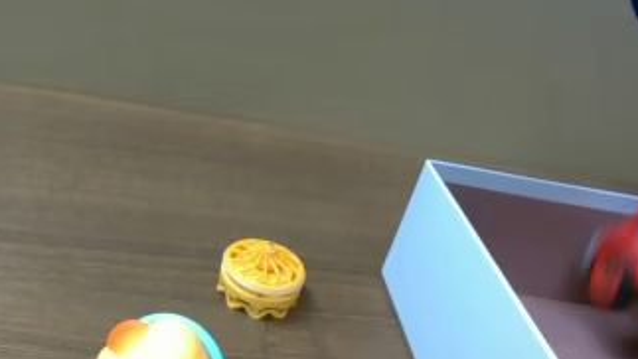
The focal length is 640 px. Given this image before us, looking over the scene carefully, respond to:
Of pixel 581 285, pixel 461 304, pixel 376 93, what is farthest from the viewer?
pixel 376 93

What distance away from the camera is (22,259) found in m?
0.362

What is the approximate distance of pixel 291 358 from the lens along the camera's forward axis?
1.177ft

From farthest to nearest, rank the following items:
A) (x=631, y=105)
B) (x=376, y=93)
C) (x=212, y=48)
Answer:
1. (x=631, y=105)
2. (x=376, y=93)
3. (x=212, y=48)

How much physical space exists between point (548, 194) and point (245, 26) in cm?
29.9

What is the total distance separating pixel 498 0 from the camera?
619 millimetres

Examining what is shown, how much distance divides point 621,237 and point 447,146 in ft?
0.925

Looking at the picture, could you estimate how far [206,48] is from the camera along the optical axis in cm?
59.2

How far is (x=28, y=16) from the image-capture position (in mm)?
546

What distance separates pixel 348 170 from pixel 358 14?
14.4 centimetres

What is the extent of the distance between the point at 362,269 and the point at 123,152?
214mm

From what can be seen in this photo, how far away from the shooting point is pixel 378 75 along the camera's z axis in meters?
0.637

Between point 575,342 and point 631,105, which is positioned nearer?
point 575,342

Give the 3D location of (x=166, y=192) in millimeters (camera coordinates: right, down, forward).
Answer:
(-115, 10, 473)

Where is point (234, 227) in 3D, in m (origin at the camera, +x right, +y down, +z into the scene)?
(-0.062, 0.035, 0.458)

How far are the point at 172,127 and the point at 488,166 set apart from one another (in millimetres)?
332

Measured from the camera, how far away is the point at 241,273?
0.376 meters

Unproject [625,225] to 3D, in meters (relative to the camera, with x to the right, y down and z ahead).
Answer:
(0.185, 0.029, 0.428)

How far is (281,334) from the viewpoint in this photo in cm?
37.3

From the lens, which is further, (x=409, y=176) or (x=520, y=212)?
(x=409, y=176)

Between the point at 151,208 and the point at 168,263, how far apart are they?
6.6 cm

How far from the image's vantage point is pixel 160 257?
1.322 ft

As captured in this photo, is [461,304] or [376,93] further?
[376,93]
